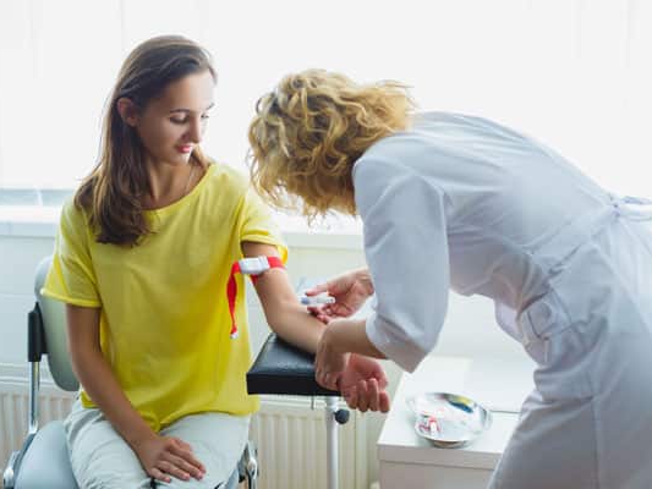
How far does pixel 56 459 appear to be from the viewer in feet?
5.41

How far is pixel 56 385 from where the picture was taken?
2.11m

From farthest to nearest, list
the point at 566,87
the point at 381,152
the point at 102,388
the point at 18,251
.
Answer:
the point at 18,251
the point at 566,87
the point at 102,388
the point at 381,152

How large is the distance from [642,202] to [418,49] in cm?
85

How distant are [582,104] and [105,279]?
1.14 meters

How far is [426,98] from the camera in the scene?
207 centimetres

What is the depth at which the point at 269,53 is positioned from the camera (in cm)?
212

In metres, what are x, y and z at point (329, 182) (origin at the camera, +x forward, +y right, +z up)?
(1.20, 0.01, 0.09)

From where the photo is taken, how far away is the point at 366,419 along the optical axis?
2.24 meters

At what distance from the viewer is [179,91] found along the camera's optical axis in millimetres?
1560

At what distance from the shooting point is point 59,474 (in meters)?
1.60

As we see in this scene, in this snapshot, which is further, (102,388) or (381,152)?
(102,388)

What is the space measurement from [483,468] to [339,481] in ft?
2.18

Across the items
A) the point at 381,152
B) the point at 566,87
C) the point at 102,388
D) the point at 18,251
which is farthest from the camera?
the point at 18,251

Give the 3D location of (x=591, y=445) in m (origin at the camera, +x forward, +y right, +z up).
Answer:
(1.18, 0.36, -0.27)

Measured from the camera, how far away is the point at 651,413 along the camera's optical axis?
115 cm

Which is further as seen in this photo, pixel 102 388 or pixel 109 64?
pixel 109 64

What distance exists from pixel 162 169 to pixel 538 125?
0.90 metres

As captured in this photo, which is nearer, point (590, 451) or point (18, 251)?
point (590, 451)

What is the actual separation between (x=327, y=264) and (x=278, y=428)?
0.44 meters

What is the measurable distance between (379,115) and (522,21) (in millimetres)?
930

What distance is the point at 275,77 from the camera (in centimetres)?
214

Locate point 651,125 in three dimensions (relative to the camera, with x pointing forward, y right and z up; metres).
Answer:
(2.00, 0.75, 0.28)
